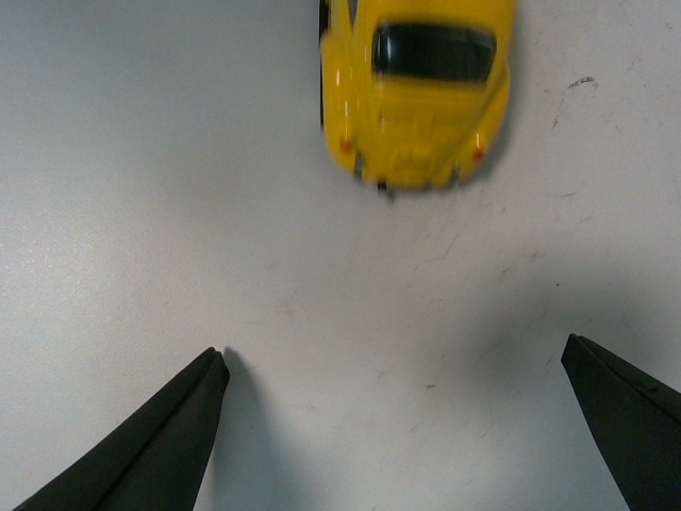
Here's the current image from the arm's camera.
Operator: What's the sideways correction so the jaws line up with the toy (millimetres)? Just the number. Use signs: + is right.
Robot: 7
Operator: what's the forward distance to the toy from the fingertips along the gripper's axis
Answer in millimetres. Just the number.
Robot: 15
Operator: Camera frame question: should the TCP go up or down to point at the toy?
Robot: up
